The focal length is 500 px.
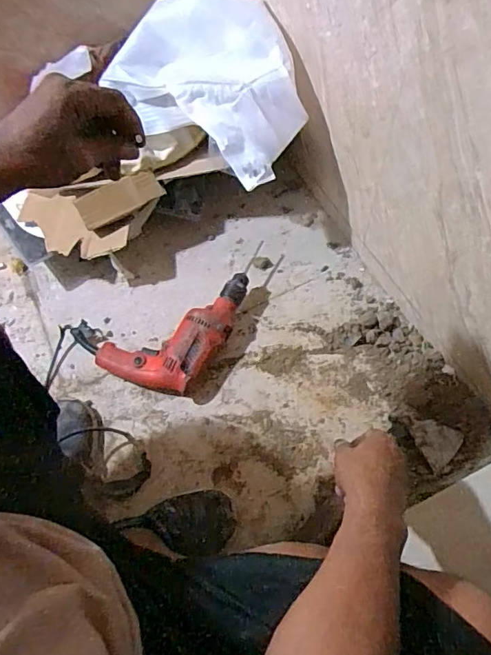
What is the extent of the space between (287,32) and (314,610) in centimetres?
83.8

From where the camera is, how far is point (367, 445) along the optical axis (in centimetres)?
54.8

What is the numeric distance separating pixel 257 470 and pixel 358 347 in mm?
268

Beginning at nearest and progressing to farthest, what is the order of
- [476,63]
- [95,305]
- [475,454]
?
[476,63], [475,454], [95,305]

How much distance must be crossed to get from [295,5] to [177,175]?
33.2 centimetres

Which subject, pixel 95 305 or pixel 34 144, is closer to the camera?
pixel 34 144

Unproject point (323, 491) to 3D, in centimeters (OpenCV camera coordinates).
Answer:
(11.7, 24.6, 74.9)

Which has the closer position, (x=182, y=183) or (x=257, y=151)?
(x=257, y=151)

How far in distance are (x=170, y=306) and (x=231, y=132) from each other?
12.81 inches

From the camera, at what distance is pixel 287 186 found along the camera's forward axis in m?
0.98

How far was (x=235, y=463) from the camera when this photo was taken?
31.04 inches

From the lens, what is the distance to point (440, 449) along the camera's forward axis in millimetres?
752

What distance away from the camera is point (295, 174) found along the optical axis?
3.142 ft

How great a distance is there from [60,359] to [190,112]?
477mm

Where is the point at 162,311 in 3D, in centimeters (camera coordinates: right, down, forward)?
(-15.4, -2.9, 92.4)

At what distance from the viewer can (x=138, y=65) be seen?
83.1cm

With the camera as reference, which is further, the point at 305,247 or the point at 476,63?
the point at 305,247

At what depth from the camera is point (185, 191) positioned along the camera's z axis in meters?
0.99

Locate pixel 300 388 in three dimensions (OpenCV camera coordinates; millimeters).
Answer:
(92, 102, 832)

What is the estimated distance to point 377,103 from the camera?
2.289ft

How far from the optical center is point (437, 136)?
0.62m

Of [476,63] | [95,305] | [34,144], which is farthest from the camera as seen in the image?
[95,305]

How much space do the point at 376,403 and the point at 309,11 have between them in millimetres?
615
